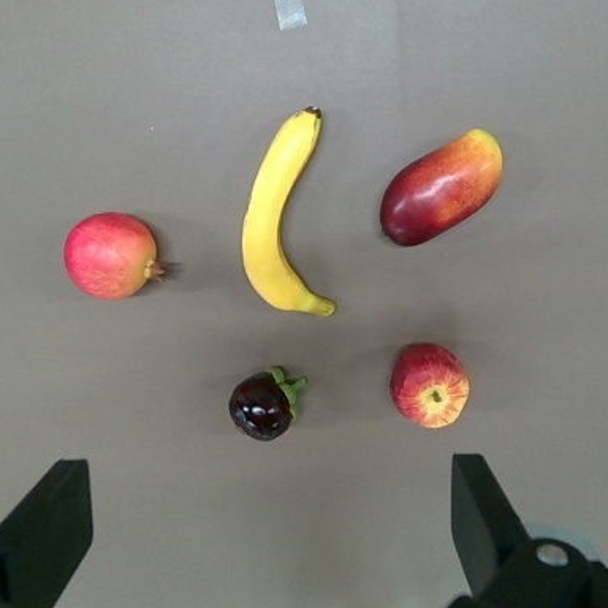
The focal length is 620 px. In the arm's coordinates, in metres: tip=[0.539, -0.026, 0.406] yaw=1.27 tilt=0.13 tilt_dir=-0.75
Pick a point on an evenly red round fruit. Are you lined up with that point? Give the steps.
Evenly red round fruit: at (111, 255)
Spot straight below the gripper: (327, 215)
Offset right in the image ≈ -0.180 m
Offset up in the image ≈ -0.021 m
Image right, in the arm's axes = (cos(yaw), sin(yaw)) = (cos(1.27), sin(1.27)) = (0.296, 0.955)
Image up, in the arm's axes = (-sin(yaw), cos(yaw)) = (-0.955, 0.296)
Move = offset right × image right + offset up × image up = -0.180 × (0.296, 0.955) + (-0.021) × (-0.955, 0.296) = (-0.033, -0.178) m
Goal = tip + move = (0.539, -0.026) + (-0.033, -0.178) = (0.506, -0.204) m
Length of the move = √((-0.033)² + (-0.178)²) = 0.181 m
Lined up (within 0.02 m)? 0.181 ≥ 0.02, so no
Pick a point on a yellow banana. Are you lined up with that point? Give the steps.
Yellow banana: at (274, 220)
Spot straight below the gripper: (327, 215)
Offset right in the image ≈ -0.045 m
Offset up in the image ≈ 0.002 m
Image right, in the arm's axes = (cos(yaw), sin(yaw)) = (cos(1.27), sin(1.27)) = (0.296, 0.955)
Image up, in the arm's axes = (-sin(yaw), cos(yaw)) = (-0.955, 0.296)
Move = offset right × image right + offset up × image up = -0.045 × (0.296, 0.955) + 0.002 × (-0.955, 0.296) = (-0.015, -0.042) m
Goal = tip + move = (0.539, -0.026) + (-0.015, -0.042) = (0.524, -0.068) m
Length of the move = √((-0.015)² + (-0.042)²) = 0.045 m
Lined up (within 0.02 m)? 0.045 ≥ 0.02, so no
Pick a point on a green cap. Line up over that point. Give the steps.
Green cap: at (295, 390)
Spot straight below the gripper: (327, 215)
Offset right in the image ≈ -0.032 m
Offset up in the image ≈ -0.164 m
Image right, in the arm's axes = (cos(yaw), sin(yaw)) = (cos(1.27), sin(1.27)) = (0.296, 0.955)
Image up, in the arm's axes = (-sin(yaw), cos(yaw)) = (-0.955, 0.296)
Move = offset right × image right + offset up × image up = -0.032 × (0.296, 0.955) + (-0.164) × (-0.955, 0.296) = (0.147, -0.079) m
Goal = tip + move = (0.539, -0.026) + (0.147, -0.079) = (0.686, -0.105) m
Length of the move = √(0.147² + (-0.079)²) = 0.167 m
Already lined up (within 0.02 m)? 0.167 ≥ 0.02, so no
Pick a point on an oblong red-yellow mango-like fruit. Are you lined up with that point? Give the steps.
Oblong red-yellow mango-like fruit: at (440, 187)
Spot straight below the gripper: (327, 215)
Offset right in the image ≈ 0.095 m
Offset up in the image ≈ 0.032 m
Image right, in the arm's axes = (cos(yaw), sin(yaw)) = (cos(1.27), sin(1.27)) = (0.296, 0.955)
Image up, in the arm's axes = (-sin(yaw), cos(yaw)) = (-0.955, 0.296)
Move = offset right × image right + offset up × image up = 0.095 × (0.296, 0.955) + 0.032 × (-0.955, 0.296) = (-0.002, 0.100) m
Goal = tip + move = (0.539, -0.026) + (-0.002, 0.100) = (0.537, 0.074) m
Length of the move = √((-0.002)² + 0.100²) = 0.100 m
Lined up (within 0.02 m)? 0.100 ≥ 0.02, so no
